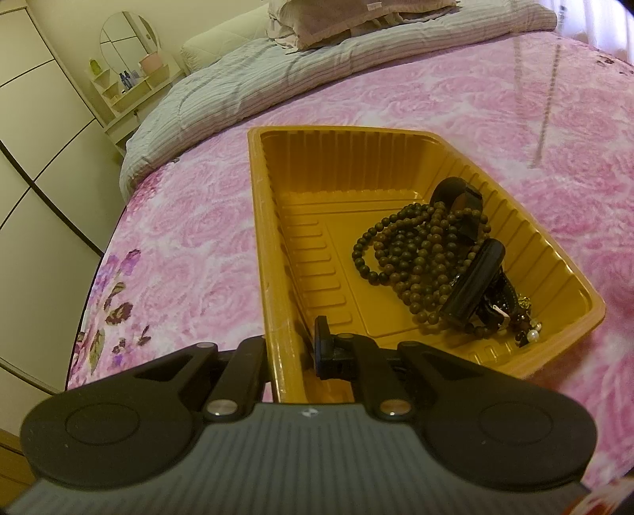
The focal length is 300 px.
Where in the image do you see a grey striped quilt, and how far from the camera (in centimetres)? -> (x=246, y=83), 62.3 cm
Estimate depth: point (x=501, y=342). Tell me briefly. -> From the viewpoint of this photo, point (x=501, y=342) is 17.0 cm away.
